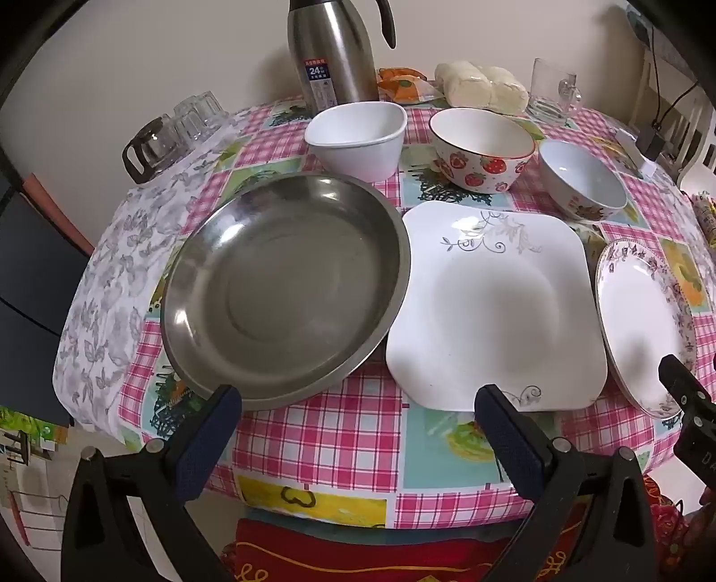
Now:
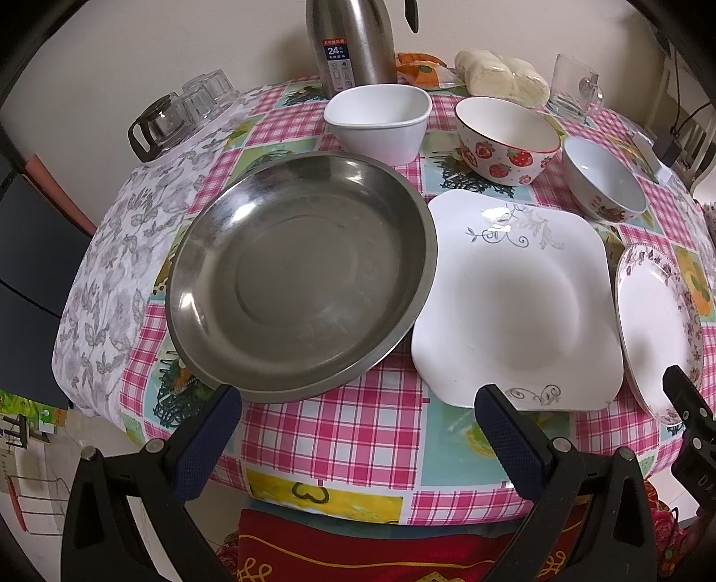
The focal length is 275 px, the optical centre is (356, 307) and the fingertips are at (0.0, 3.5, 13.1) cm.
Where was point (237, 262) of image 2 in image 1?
[227, 280]
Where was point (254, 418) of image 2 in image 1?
[244, 426]
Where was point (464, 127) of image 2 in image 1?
[438, 140]
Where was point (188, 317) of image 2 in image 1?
[181, 332]
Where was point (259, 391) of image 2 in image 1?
[249, 400]
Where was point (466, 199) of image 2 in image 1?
[441, 210]
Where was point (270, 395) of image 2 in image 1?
[259, 403]
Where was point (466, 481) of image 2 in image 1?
[449, 483]
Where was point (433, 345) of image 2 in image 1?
[412, 353]
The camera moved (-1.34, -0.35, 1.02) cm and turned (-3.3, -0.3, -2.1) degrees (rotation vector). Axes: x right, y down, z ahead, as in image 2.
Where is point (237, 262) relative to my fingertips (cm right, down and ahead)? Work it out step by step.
In image 1: (227, 280)
Lens distortion: small
With the camera's turn undone = (227, 280) rotated by (3.3, 0.3, 2.1) degrees = (229, 259)
Parallax in x = 229 − 237 = -8 px, too small to triangulate
Estimated depth ≈ 24.1 cm
Right of the camera ≈ -11.3 cm
Down from the camera ≈ -4.3 cm
Offset = (right, down, depth) − fingertips = (-11.3, -4.3, 24.1) − (0.0, 3.5, 13.1) = (-11.3, -7.8, 11.0) cm
Between the fingers? no
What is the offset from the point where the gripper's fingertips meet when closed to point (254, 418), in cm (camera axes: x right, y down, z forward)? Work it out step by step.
In image 1: (244, 426)
Lens distortion: too large to triangulate
Estimated depth ≈ 17.6 cm
Right of the camera ≈ -7.4 cm
Down from the camera ≈ 7.9 cm
Offset = (right, down, depth) − fingertips = (-7.4, 7.9, 17.6) − (0.0, 3.5, 13.1) = (-7.4, 4.4, 4.5) cm
Between the fingers? no
